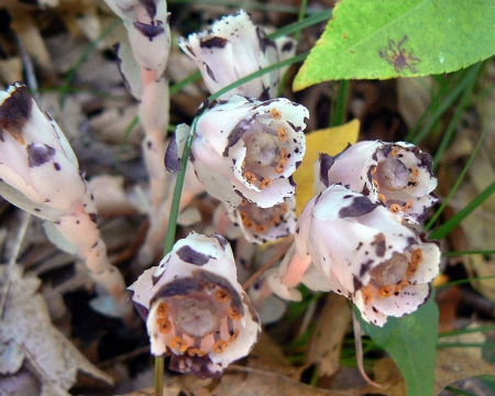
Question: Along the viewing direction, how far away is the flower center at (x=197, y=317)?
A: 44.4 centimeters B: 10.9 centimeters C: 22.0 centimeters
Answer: B

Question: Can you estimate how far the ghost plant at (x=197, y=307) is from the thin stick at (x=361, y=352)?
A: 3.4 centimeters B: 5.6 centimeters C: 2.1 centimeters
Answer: A

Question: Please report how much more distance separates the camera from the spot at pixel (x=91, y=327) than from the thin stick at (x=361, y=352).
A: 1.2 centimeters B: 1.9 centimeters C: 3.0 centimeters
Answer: C

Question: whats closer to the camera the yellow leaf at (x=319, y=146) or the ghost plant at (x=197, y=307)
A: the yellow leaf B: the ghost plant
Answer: B

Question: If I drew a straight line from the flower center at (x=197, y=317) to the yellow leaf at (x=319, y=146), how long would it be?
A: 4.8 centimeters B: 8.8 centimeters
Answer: A

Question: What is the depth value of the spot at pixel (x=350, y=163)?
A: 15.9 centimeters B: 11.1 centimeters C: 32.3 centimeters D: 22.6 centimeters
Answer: B

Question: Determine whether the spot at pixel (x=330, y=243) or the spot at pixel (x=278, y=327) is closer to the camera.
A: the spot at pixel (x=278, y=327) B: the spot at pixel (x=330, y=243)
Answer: B

